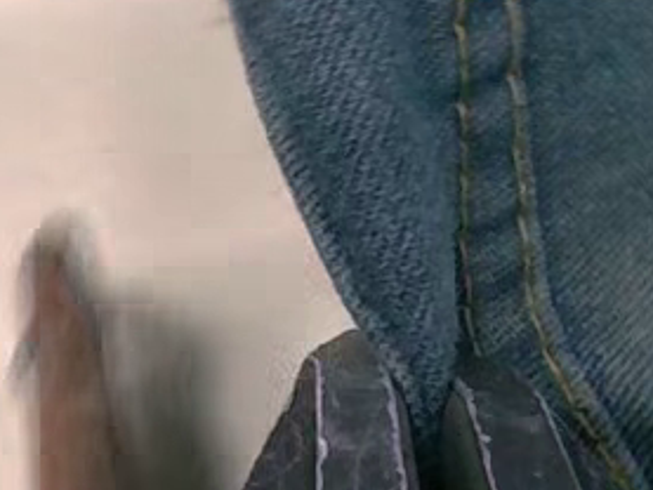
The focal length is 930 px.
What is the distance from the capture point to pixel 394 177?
0.278ft

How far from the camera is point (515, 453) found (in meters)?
0.071

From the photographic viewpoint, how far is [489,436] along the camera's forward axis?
7.3 centimetres

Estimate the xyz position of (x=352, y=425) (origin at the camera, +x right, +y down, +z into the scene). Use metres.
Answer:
(0.002, 0.014, 0.072)

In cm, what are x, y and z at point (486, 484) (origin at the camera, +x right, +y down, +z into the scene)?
(1.2, 1.8, 6.8)

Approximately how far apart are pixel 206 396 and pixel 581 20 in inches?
2.25

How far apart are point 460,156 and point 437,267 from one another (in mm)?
15

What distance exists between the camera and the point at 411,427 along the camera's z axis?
0.255 feet

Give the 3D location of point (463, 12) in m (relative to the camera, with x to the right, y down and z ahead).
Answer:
(0.014, -0.023, 0.093)

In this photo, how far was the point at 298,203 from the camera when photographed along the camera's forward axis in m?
0.086

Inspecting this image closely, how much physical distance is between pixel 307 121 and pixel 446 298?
2.1cm

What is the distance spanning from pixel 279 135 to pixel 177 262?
0.025 m

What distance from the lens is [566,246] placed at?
97 millimetres

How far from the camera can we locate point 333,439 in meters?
0.071

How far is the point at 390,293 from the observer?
8.3 cm

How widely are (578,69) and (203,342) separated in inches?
1.98

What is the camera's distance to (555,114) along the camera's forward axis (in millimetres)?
98
